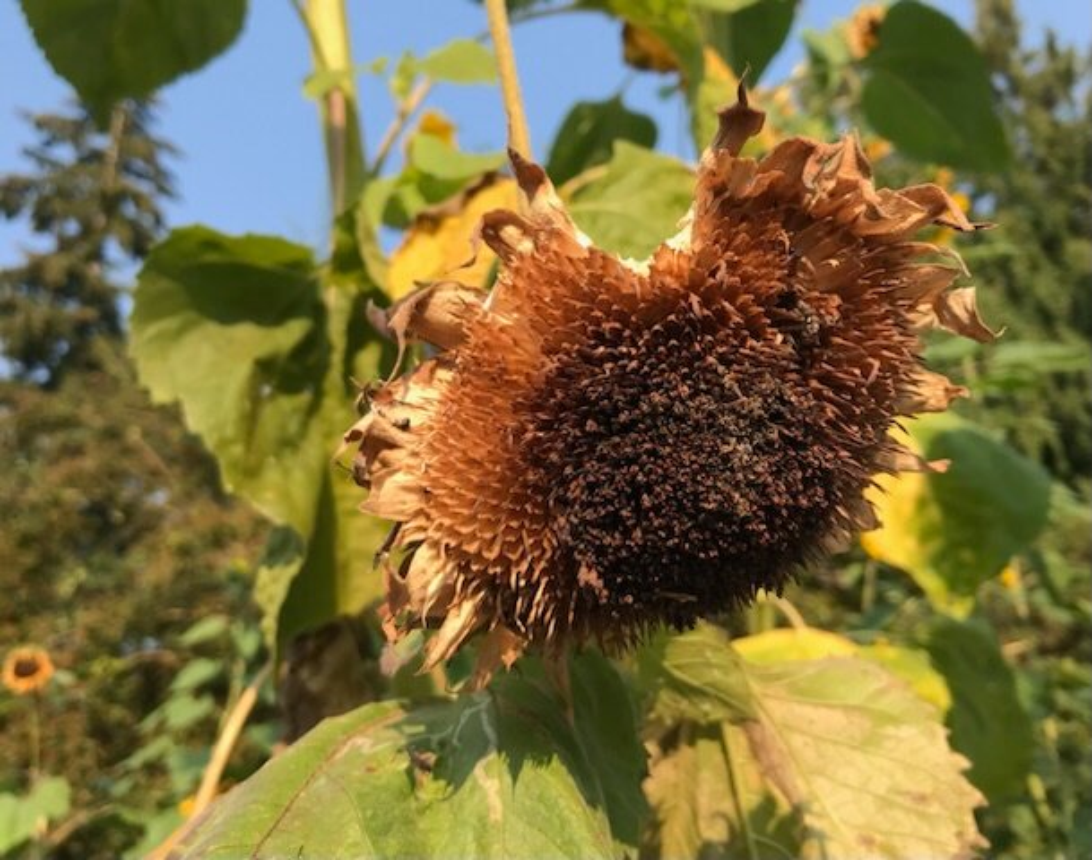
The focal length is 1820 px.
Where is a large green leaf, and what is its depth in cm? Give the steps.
Position in the image: (440, 780)
Opposite edges: (189, 830), (637, 748)
Apparent size = √((637 - 189)² + (830 - 748)²) = 455 px
Real size ≈ 15.5 cm
Depth = focal length × real size / apparent size = 1820 × 15.5 / 455 = 62.0 cm
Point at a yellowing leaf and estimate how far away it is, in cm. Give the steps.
Position in the image: (845, 647)
Opposite edges: (732, 640), (947, 685)
Apparent size = √((947 - 732)² + (685 - 640)²) = 220 px
Real size ≈ 10.1 cm
Depth = focal length × real size / apparent size = 1820 × 10.1 / 220 = 83.6 cm
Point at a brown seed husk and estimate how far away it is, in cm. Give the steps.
Position in the image: (658, 400)
Opposite edges: (390, 572), (960, 212)
Apparent size = √((960 - 390)² + (572 - 212)²) = 674 px
Real size ≈ 21.8 cm
Depth = focal length × real size / apparent size = 1820 × 21.8 / 674 = 58.9 cm
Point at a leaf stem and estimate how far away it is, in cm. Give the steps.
Position in the image: (228, 740)
Opposite edges: (192, 816), (266, 663)
Apparent size = √((266 - 192)² + (816 - 663)²) = 170 px
Real size ≈ 7.2 cm
Depth = focal length × real size / apparent size = 1820 × 7.2 / 170 = 77.1 cm
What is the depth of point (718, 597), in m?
0.598
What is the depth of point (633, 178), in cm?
73.3
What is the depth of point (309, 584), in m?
0.779
